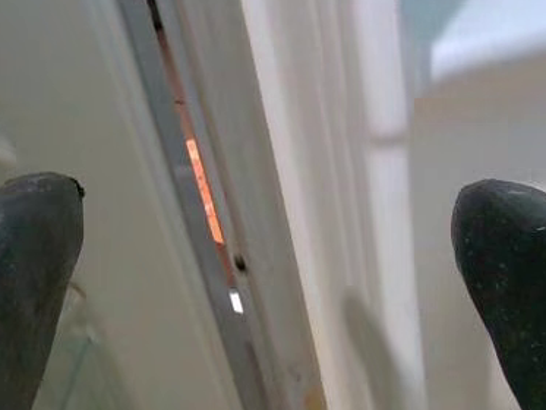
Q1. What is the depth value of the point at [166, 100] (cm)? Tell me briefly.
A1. 24.3 centimeters.

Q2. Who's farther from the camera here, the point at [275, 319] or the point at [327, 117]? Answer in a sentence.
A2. It's the point at [275, 319].

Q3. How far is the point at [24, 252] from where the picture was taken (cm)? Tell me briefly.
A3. 7.3 centimeters from the camera.

